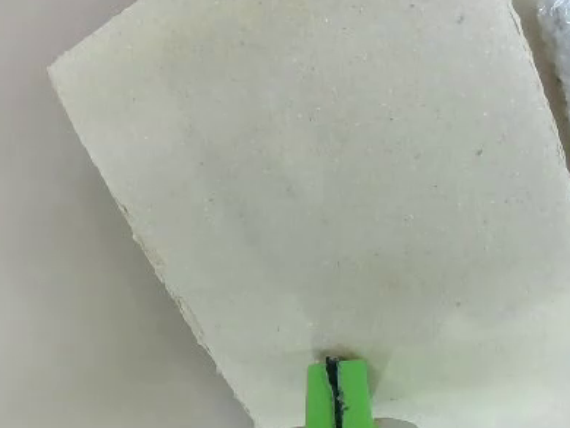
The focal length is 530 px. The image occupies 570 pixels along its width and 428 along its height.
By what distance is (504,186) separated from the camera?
0.122 m

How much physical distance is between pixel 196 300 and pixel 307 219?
41 mm

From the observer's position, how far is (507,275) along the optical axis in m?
0.130

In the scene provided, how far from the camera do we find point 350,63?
0.117 m

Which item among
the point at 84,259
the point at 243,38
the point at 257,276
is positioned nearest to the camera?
the point at 243,38

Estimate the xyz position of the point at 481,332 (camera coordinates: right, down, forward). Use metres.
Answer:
(0.054, 0.032, 0.136)

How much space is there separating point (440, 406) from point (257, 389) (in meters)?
0.056

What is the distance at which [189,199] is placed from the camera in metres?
0.137

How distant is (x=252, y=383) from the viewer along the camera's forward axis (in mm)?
155

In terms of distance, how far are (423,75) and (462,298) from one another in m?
0.059

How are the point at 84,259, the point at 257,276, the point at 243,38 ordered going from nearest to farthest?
the point at 243,38 < the point at 257,276 < the point at 84,259

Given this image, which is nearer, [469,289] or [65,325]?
[469,289]

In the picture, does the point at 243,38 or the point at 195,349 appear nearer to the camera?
the point at 243,38

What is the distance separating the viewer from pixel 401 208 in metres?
0.128

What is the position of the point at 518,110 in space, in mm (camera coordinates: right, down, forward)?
(55, -25, 115)

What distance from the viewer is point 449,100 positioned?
0.117 meters

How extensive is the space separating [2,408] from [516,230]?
272mm

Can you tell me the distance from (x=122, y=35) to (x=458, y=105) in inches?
3.27

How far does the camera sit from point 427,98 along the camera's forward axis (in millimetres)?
117

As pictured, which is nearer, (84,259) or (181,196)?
(181,196)

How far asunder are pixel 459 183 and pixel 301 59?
0.157 ft

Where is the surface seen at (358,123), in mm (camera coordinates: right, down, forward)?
(17, -21, 122)

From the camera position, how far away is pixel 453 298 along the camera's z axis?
5.28 inches
